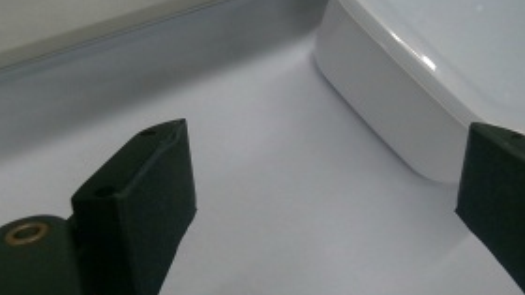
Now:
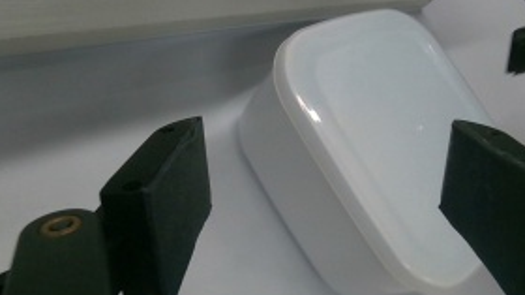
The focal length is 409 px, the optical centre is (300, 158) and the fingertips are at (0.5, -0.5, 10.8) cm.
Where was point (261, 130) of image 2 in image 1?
[335, 46]
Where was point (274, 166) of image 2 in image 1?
[352, 77]
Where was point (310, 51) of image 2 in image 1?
out of view
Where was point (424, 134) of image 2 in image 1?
[486, 13]
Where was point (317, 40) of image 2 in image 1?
out of view
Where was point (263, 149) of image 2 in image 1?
[339, 64]
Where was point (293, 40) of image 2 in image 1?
out of view
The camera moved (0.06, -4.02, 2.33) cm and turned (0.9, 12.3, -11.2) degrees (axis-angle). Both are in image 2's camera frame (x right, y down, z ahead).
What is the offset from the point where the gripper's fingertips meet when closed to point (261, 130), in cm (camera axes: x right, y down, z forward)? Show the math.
In image 1: (335, 46)
Lens distortion: small
With the camera's turn undone = (335, 46) rotated by (-0.9, -12.3, 11.2) degrees = (268, 53)
Shift in y = 53 − 130 = -77 px
Pixels from centre = 53 − 158 = -105 px
Depth = (focal length × move down − pixels from centre × move ahead) ÷ shift = (409 × (-4.02) − (-105) × 2.33) ÷ (-77) = (-1644.18 − (-244.65)) ÷ (-77) = -1399.53 ÷ (-77) = 18.2 cm
Right of the camera = (x − centre x) × depth ÷ focal length = (261 − 300) × 18.2 ÷ 409 = -1.7 cm
Down from the camera = (y − centre y) × depth ÷ focal length = (130 − 158) × 18.2 ÷ 409 = -1.2 cm
Offset = (right, down, depth) − fingertips = (-1.7, -1.2, 18.2) − (0.5, -0.5, 10.8) = (-2.2, -0.7, 7.4) cm
If I closed now, would that point be between the fingertips? no
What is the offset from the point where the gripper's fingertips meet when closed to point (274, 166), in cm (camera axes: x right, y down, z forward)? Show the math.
In image 1: (352, 77)
Lens distortion: small
With the camera's turn undone = (352, 77) rotated by (-0.9, -12.3, 11.2) degrees = (278, 87)
Shift in y = 87 − 166 = -79 px
Pixels from centre = 87 − 158 = -71 px
Depth = (focal length × move down − pixels from centre × move ahead) ÷ shift = (409 × (-4.02) − (-71) × 2.33) ÷ (-79) = (-1644.18 − (-165.43)) ÷ (-79) = -1478.75 ÷ (-79) = 18.7 cm
Right of the camera = (x − centre x) × depth ÷ focal length = (274 − 300) × 18.7 ÷ 409 = -1.2 cm
Down from the camera = (y − centre y) × depth ÷ focal length = (166 − 158) × 18.7 ÷ 409 = 0.4 cm
Offset = (right, down, depth) − fingertips = (-1.2, 0.4, 18.7) − (0.5, -0.5, 10.8) = (-1.7, 0.9, 7.9) cm
If I closed now, would that point be between the fingertips? no
